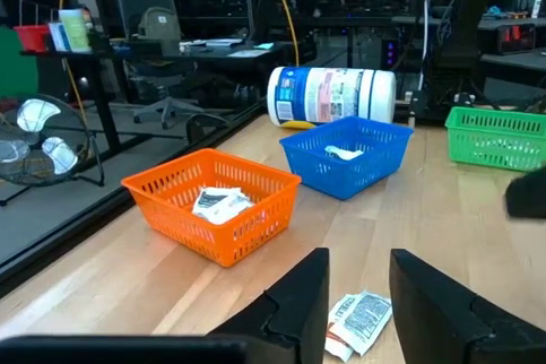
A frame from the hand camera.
Seen from the wrist camera, the orange bin at (164, 188) is offset from the fingertips by 0.195 m to the left.
The distance from the fingertips to the white packet at (358, 328) is 0.174 m.
The range from the camera to the orange bin at (164, 188) is 0.411 m.
